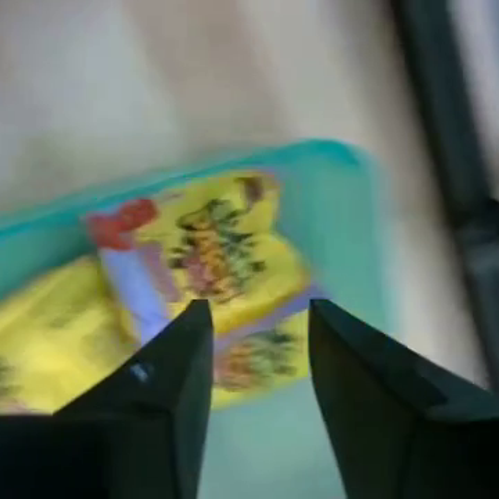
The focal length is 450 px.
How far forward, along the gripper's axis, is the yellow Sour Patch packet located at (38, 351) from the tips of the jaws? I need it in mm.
About 56 millimetres
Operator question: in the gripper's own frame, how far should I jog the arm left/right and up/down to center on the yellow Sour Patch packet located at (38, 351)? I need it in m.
Left by 0.085 metres / down by 0.045 metres
